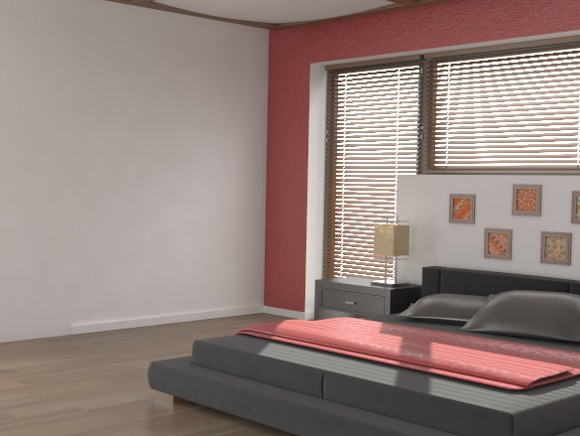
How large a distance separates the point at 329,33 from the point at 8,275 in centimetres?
312

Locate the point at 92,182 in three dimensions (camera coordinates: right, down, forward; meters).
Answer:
(-1.45, -0.26, 6.37)

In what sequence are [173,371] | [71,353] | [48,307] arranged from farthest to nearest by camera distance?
[48,307] → [71,353] → [173,371]

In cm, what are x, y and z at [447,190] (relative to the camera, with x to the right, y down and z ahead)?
(108, -19, 614)

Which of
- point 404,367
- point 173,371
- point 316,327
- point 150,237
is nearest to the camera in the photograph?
point 404,367

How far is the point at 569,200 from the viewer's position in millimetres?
5504

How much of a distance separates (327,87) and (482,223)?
200cm

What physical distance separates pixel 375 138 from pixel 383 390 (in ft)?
12.1

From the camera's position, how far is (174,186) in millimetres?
6896

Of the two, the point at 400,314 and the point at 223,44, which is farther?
the point at 223,44

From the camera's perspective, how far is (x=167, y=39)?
6.79m

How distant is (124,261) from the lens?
6.59 meters

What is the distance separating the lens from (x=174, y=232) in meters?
6.92

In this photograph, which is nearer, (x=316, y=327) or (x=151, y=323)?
(x=316, y=327)

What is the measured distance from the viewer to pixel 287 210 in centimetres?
741

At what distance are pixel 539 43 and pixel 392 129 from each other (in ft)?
4.44

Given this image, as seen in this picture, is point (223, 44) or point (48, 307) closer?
point (48, 307)

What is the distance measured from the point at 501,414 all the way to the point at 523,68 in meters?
3.39

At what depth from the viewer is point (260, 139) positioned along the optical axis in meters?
7.52

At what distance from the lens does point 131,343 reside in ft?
19.8

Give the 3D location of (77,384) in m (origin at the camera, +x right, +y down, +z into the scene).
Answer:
(-1.16, 0.91, 4.75)

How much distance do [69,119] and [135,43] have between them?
2.70ft

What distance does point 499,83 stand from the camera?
6.18 meters
